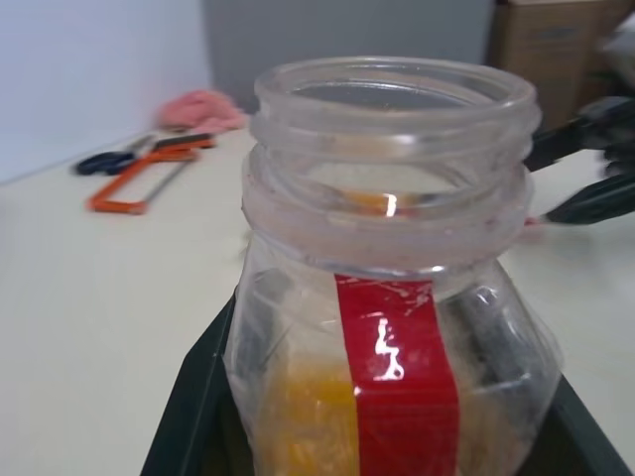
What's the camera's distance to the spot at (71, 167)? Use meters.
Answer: About 0.544 m from the camera.
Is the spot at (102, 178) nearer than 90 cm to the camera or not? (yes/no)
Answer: yes
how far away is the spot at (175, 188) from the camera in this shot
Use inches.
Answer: Somewhere near 18.6 in.
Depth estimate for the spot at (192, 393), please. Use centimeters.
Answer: The camera is 6.7 cm from the spot at (192, 393).
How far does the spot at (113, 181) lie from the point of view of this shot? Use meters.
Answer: Roughly 0.469 m from the viewpoint.
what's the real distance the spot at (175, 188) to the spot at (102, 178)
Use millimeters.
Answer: approx 116 mm
